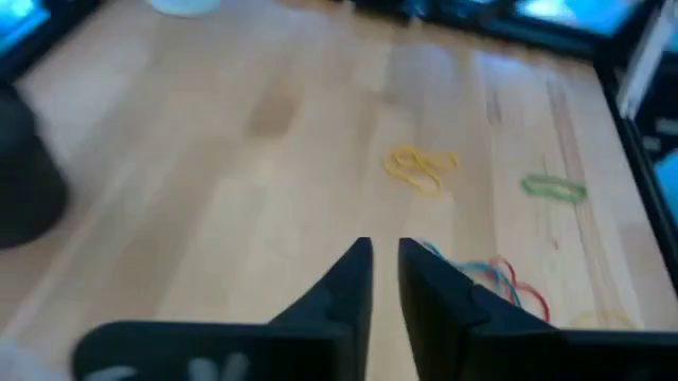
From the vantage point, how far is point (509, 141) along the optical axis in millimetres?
422

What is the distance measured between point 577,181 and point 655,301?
0.465ft

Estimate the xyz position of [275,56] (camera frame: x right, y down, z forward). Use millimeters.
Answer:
(-85, -178, 442)

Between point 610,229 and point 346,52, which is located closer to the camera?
point 610,229

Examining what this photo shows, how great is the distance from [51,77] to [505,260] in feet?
1.678

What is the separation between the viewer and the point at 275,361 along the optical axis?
1.41 inches

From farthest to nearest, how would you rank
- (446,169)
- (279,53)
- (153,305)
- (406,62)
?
(406,62) → (279,53) → (446,169) → (153,305)

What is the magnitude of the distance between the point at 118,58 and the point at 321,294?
1.493ft

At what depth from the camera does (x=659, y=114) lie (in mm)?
575

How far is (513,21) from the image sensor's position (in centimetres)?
54.3

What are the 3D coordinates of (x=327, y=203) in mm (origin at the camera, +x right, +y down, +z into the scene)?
(-14, 9, 336)

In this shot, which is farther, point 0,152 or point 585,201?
point 585,201

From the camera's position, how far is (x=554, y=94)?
1.602ft

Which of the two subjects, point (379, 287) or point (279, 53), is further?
point (279, 53)

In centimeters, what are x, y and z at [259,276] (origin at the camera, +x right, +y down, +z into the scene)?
(-7.0, 6.9, 28.8)

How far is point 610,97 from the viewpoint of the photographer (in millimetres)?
504

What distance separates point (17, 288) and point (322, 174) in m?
0.261

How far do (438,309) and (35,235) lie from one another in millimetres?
337

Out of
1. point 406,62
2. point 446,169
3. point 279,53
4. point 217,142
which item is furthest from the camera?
point 406,62

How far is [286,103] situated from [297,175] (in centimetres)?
10.3

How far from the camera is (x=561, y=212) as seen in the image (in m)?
0.375

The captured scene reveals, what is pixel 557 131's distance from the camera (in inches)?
17.57

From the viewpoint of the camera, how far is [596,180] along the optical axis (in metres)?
0.409
